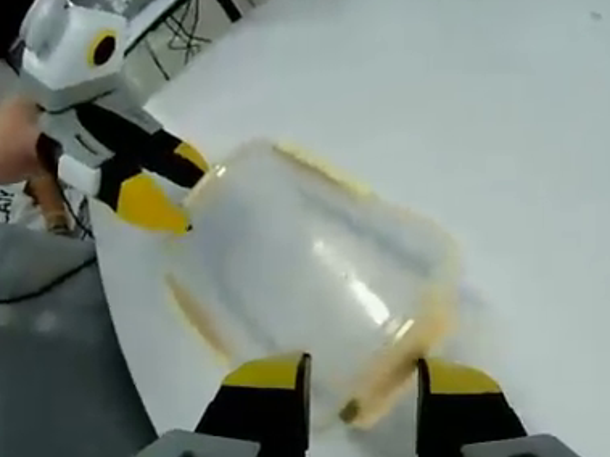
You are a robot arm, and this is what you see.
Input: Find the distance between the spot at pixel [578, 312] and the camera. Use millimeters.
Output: 142
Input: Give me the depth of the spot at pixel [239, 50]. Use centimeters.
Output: 55.6
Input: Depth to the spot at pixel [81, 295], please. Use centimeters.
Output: 38.8
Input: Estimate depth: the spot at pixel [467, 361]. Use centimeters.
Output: 16.5
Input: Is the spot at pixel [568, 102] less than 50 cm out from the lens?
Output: Yes.
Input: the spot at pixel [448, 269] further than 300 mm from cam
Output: No.
